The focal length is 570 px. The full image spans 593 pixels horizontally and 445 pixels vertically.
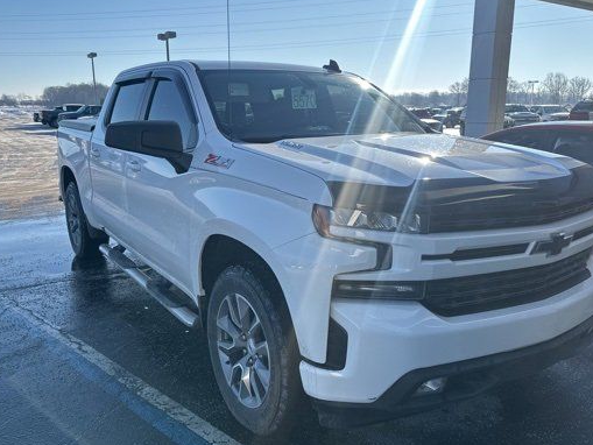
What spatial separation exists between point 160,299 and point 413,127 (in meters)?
2.30

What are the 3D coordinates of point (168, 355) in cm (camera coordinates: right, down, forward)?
(-94, 98, 411)

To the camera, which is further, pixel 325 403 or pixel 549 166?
pixel 549 166

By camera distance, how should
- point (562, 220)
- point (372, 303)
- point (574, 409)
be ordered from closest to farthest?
1. point (372, 303)
2. point (562, 220)
3. point (574, 409)

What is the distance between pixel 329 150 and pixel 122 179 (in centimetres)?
216

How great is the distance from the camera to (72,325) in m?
4.69

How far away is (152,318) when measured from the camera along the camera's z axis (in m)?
4.86

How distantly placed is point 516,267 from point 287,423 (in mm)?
1326

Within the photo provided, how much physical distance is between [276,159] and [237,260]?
1.92ft

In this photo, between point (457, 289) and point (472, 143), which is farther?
point (472, 143)

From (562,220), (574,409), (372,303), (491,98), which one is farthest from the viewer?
(491,98)

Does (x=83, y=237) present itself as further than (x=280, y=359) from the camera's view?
Yes

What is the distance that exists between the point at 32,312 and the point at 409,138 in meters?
3.59

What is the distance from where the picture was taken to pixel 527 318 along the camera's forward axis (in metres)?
2.60

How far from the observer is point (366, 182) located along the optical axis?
247 cm

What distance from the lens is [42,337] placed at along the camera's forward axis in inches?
175

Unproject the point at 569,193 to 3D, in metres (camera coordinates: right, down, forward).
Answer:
(1.34, -0.14, 2.82)

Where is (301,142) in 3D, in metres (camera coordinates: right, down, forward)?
(0.03, -0.47, 3.33)

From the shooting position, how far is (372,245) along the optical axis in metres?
2.37

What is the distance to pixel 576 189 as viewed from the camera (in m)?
2.91

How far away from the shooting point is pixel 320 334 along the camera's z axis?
2.41m

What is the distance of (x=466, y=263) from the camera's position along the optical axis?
2436 mm

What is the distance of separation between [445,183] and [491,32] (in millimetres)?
13133
